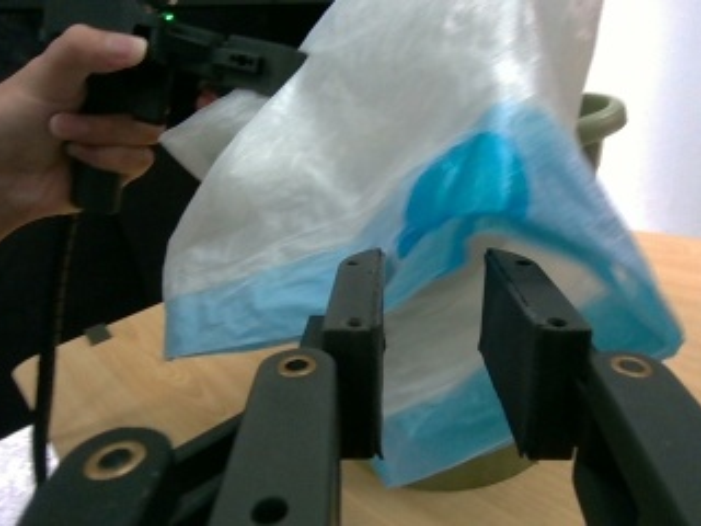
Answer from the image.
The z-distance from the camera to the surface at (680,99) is 149.7 centimetres.
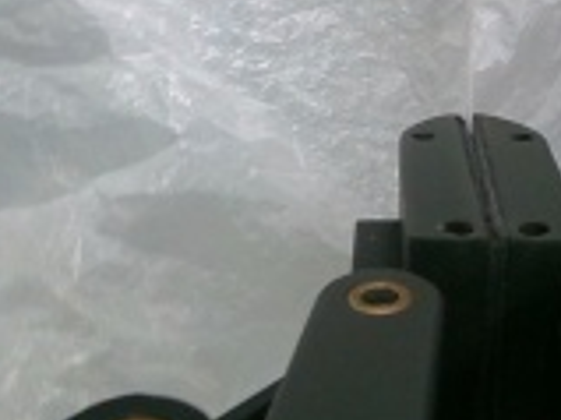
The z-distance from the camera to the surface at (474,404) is 8.6 centimetres.
